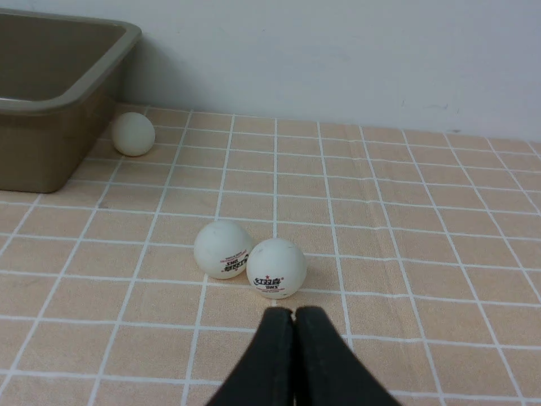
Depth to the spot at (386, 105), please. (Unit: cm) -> 57.4 centimetres.
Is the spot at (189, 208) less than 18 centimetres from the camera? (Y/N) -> N.
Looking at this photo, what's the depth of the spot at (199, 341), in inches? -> 12.0 inches.
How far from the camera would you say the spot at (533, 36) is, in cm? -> 52.5 centimetres.
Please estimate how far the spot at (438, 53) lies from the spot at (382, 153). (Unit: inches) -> 4.8 inches.
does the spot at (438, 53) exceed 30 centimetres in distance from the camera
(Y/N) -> Y.
